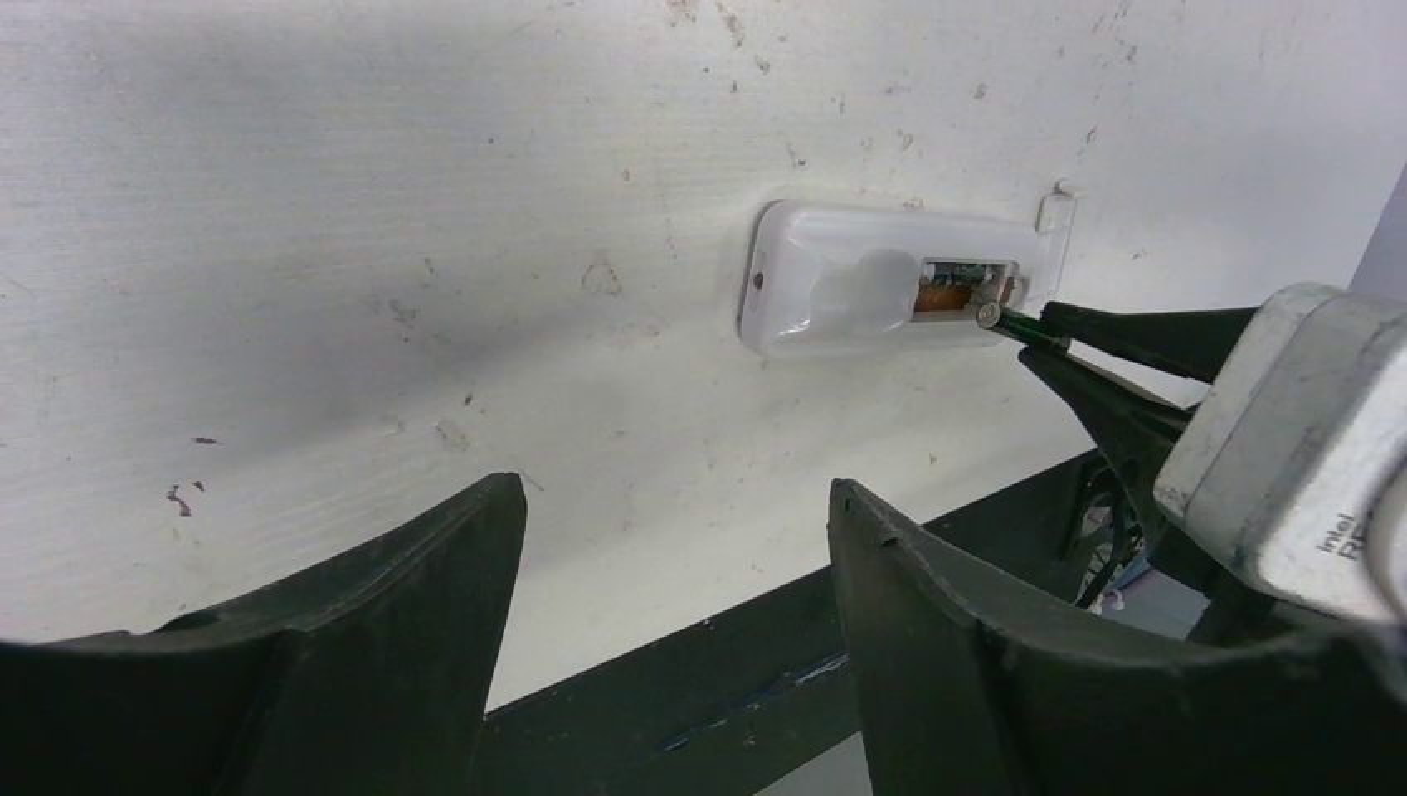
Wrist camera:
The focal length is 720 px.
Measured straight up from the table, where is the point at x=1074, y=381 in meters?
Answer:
0.071 m
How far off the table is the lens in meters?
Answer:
0.177 m
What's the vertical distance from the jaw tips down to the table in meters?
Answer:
0.070 m
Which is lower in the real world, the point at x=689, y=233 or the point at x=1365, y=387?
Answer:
the point at x=689, y=233
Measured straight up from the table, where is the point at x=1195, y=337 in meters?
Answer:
0.103 m
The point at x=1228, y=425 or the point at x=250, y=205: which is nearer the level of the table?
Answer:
the point at x=250, y=205
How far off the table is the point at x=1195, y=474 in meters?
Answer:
0.141 m
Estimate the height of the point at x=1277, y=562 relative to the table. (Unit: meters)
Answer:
0.157 m
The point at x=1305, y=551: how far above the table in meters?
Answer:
0.158 m
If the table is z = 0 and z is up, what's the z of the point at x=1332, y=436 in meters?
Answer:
0.155 m
